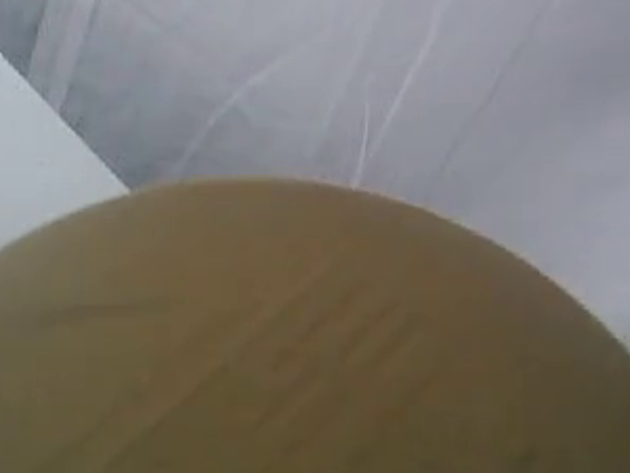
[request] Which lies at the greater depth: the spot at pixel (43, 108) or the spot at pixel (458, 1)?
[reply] the spot at pixel (43, 108)
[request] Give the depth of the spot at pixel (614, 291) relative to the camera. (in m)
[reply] 0.662 m
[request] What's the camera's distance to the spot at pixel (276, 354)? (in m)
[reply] 0.082 m
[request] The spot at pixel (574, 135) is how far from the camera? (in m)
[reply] 0.653 m
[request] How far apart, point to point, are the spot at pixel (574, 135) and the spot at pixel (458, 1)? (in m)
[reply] 0.116 m
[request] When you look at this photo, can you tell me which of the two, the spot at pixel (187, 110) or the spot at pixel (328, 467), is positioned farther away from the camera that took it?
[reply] the spot at pixel (187, 110)
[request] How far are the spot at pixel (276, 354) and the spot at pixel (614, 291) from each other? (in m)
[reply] 0.609 m
